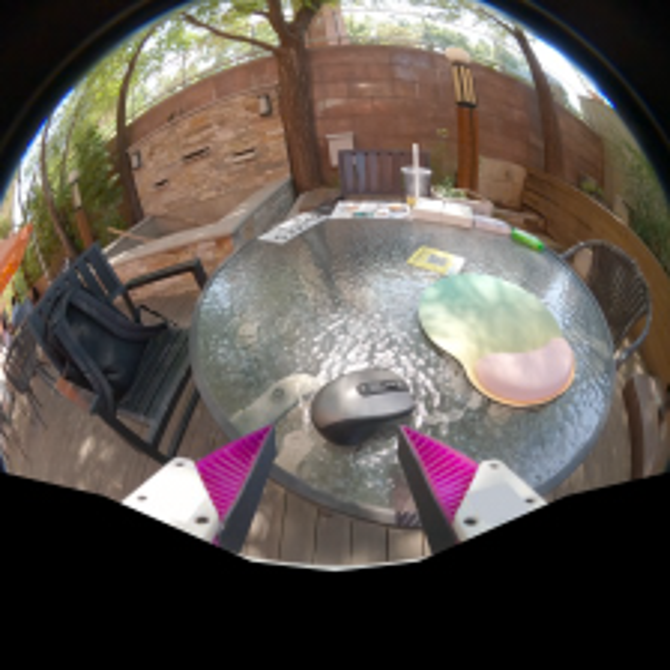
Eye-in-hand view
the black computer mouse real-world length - 7.9 cm
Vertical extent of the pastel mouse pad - 2.4 cm
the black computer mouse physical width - 5.2 cm
